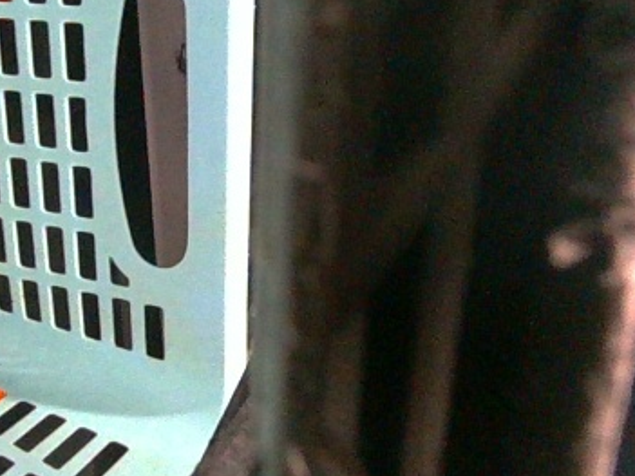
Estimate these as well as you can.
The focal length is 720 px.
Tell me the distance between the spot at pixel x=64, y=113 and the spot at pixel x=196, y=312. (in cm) ~9.3 cm
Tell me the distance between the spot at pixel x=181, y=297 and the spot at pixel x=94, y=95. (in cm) ~8.4 cm
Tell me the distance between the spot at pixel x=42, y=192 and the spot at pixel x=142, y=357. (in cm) ~8.0 cm
